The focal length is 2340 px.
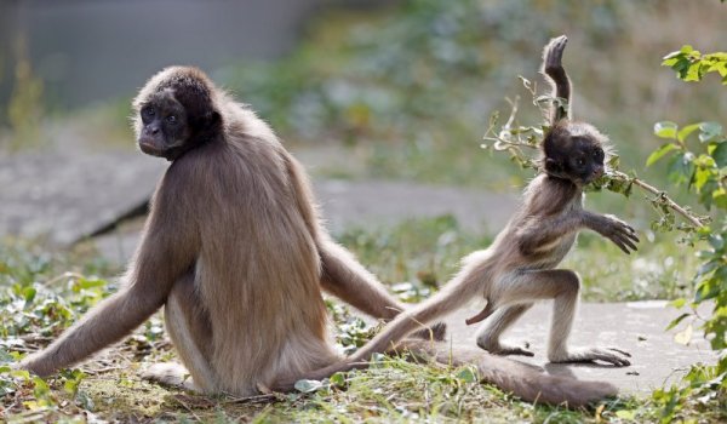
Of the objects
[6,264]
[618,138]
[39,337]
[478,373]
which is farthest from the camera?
[618,138]

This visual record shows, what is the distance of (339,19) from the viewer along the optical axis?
145 ft

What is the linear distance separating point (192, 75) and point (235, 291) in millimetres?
1290

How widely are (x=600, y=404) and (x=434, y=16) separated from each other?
26405 millimetres

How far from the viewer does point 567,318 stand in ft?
39.4

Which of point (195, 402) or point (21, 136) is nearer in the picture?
point (195, 402)

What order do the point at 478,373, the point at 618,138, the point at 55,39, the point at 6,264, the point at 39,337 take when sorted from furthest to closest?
the point at 55,39
the point at 618,138
the point at 6,264
the point at 39,337
the point at 478,373

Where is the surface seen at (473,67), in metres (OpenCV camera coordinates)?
(1.62, -2.14, 34.47)

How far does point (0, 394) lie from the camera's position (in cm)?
1183

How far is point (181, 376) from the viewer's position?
42.7 ft

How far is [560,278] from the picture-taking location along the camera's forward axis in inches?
466

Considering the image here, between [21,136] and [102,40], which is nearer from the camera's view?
[21,136]

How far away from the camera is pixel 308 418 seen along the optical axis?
433 inches

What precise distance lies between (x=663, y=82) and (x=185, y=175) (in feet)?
71.9

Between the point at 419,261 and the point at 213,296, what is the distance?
287 inches

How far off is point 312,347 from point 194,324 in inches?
24.9

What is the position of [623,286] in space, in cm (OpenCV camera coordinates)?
(184, 53, 1655)

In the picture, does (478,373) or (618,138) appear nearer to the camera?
(478,373)

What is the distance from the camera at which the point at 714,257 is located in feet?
33.5

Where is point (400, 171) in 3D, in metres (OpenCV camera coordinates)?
(0.44, -0.48, 27.78)

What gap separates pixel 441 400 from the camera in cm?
1106

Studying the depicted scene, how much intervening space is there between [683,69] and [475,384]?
182 cm

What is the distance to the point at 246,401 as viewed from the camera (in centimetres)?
1227
